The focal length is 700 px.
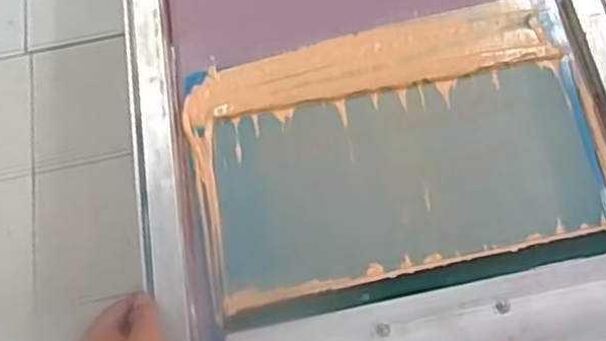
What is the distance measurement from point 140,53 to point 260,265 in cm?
23.3

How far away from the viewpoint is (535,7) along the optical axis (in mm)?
663

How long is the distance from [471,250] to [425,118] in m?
0.13

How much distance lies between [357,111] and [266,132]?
0.289ft

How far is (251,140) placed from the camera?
26.34 inches

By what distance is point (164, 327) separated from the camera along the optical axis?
599 millimetres

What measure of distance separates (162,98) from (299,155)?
0.453ft

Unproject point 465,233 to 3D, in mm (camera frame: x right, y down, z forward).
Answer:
(145, 55, 616)

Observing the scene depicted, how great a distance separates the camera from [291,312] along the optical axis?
59.3 centimetres

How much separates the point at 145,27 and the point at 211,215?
19.5cm

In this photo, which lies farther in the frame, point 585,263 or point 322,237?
point 322,237

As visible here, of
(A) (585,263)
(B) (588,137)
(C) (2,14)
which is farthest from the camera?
(C) (2,14)

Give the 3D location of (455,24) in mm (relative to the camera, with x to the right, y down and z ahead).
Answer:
(153, -145, 677)

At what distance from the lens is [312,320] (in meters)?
0.58

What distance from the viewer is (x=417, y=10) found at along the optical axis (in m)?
0.69

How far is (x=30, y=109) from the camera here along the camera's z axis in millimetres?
1622

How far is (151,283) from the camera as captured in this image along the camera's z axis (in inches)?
24.35

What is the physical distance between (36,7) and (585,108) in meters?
1.41

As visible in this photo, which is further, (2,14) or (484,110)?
(2,14)

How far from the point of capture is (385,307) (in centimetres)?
57.9

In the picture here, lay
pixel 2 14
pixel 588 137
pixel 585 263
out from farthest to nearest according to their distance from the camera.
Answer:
pixel 2 14, pixel 588 137, pixel 585 263

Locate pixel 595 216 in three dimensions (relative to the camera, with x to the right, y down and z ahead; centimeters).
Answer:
(25.8, 4.0, 60.0)
